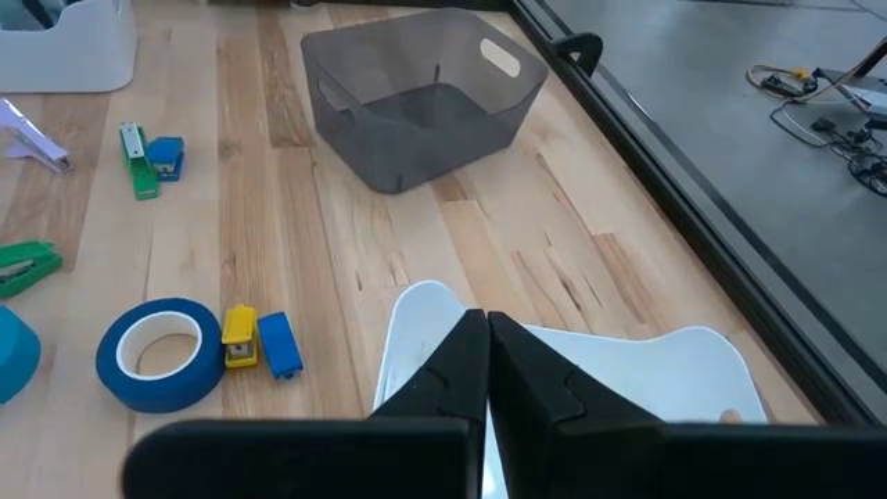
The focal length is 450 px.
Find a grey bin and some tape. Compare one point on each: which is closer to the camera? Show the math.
Grey bin: pixel (420, 106), depth ≈ 48.4 cm
Tape: pixel (164, 392), depth ≈ 23.8 cm
Compare the depths: 23.8 < 48.4
Closer: tape
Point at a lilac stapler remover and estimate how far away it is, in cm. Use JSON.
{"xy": [32, 146], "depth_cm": 32.9}
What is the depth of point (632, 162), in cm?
47.9
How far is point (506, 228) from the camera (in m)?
0.392
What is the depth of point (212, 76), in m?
0.450
